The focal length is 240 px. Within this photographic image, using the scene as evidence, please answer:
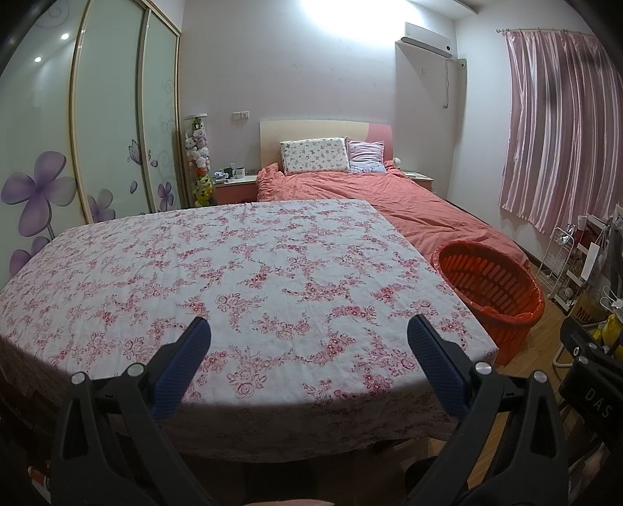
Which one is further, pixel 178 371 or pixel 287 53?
pixel 287 53

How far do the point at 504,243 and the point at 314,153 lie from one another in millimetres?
1824

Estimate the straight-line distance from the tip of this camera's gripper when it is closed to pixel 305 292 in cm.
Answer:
21.0

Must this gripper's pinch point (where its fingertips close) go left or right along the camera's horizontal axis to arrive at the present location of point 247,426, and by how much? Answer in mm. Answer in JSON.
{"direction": "left", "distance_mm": 64}

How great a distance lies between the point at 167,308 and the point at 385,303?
1.016ft

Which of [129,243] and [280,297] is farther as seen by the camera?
[129,243]

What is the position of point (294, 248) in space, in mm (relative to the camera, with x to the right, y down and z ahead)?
(-27, -11, 445)

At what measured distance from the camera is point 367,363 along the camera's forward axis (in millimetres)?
235

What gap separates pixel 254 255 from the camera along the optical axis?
0.422 metres

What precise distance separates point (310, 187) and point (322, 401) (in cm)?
174.1

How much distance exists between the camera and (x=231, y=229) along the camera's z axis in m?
0.516

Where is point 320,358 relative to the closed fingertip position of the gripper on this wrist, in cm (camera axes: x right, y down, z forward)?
(1.2, 7.8, 11.2)

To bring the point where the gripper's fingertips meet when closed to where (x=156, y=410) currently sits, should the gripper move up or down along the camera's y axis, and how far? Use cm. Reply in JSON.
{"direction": "down", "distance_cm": 1.8}

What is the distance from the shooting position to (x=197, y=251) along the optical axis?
1.426 ft

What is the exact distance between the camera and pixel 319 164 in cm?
220.6

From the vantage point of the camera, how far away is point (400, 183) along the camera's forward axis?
195.7 centimetres

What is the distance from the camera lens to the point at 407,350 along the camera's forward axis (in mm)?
246

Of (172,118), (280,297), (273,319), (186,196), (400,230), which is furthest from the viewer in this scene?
(186,196)

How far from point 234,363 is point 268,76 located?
2.606m

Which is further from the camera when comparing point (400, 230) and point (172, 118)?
point (172, 118)

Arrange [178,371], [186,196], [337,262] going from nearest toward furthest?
[178,371] < [337,262] < [186,196]

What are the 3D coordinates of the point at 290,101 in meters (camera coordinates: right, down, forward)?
(-0.193, -1.585, 2.113)

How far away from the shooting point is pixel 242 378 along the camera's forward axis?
0.705 ft

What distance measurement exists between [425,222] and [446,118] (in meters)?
2.254

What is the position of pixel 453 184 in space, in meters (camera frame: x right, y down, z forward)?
(1.996, -0.967, 2.802)

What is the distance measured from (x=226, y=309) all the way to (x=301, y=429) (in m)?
0.180

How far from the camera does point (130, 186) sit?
1.256 metres
